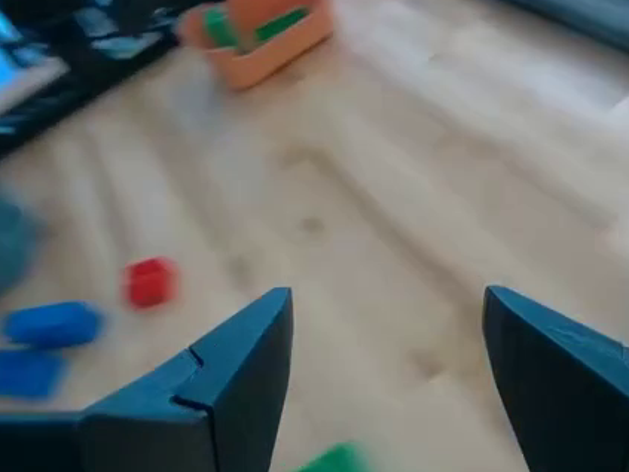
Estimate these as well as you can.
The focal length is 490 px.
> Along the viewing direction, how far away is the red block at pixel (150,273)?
about 37.8 cm
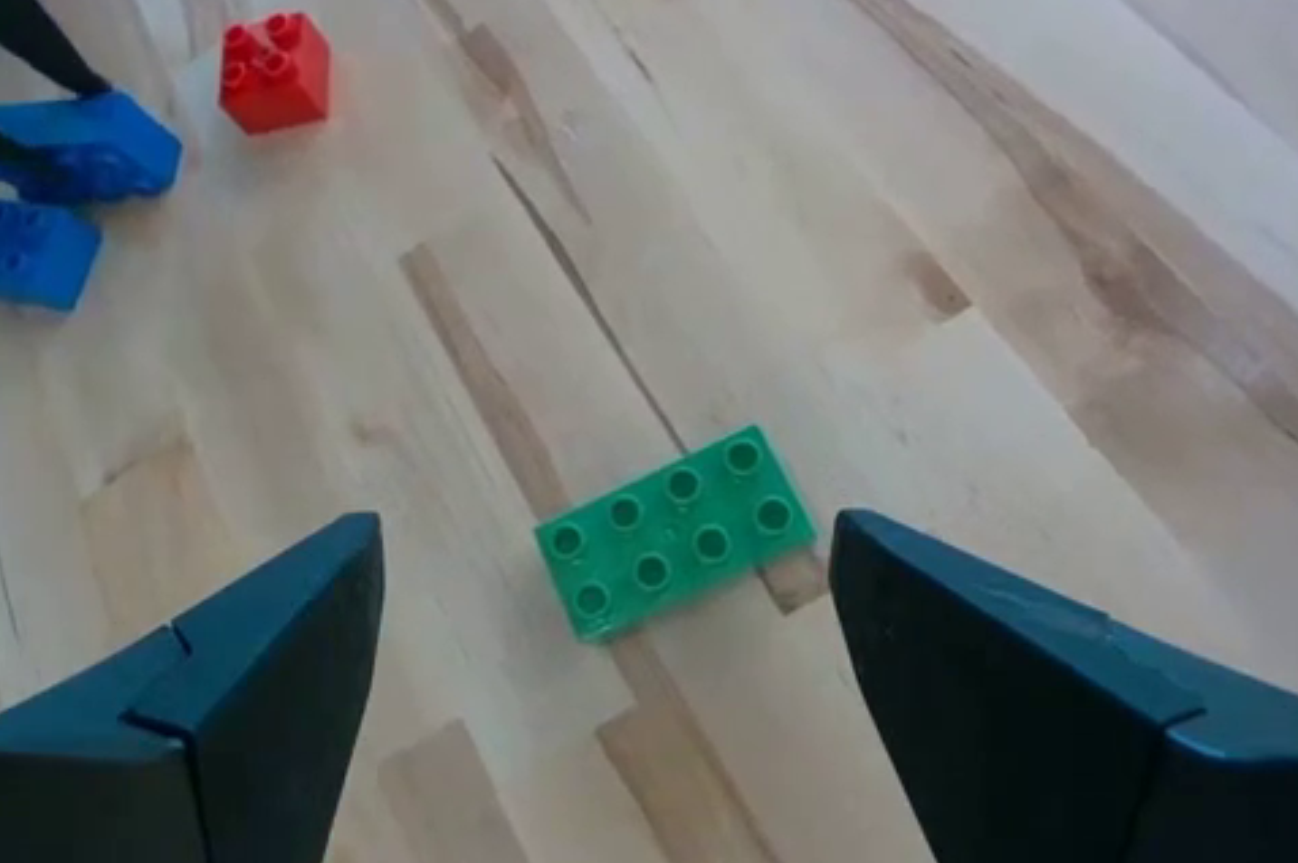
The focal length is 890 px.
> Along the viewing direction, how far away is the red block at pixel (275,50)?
about 29.8 cm
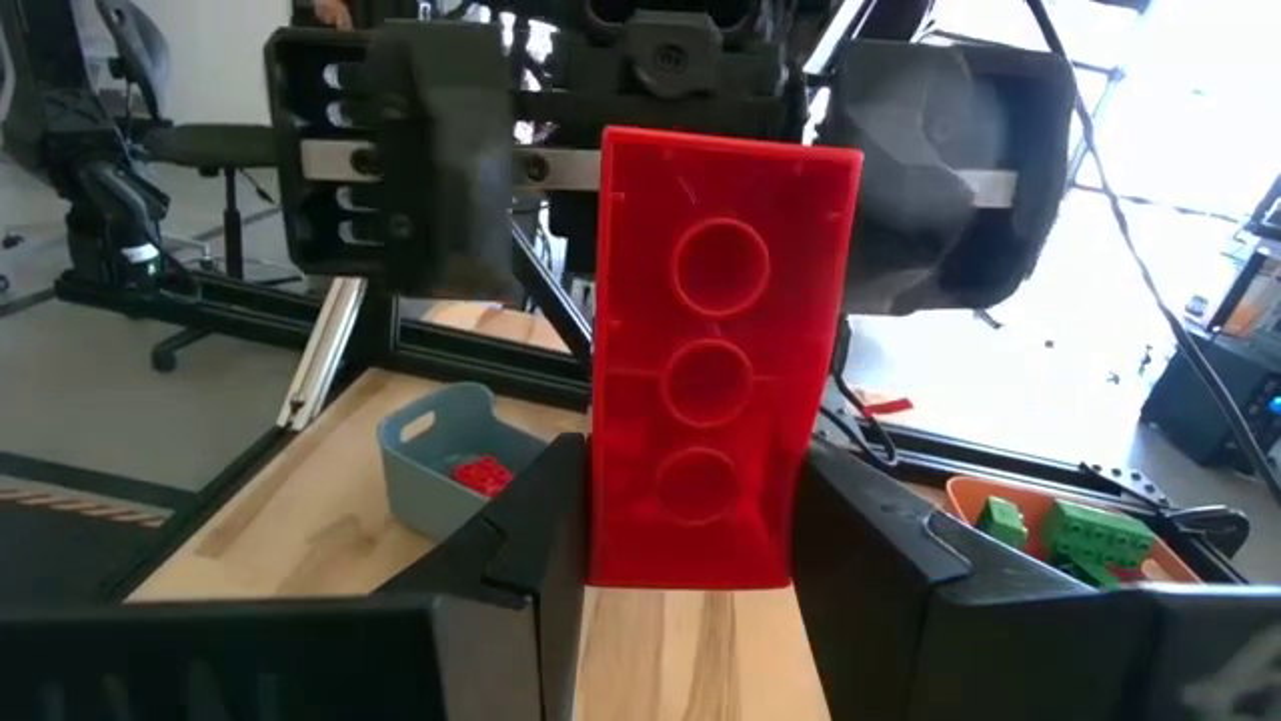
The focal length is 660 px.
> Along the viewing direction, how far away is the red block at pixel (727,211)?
about 7.9 cm
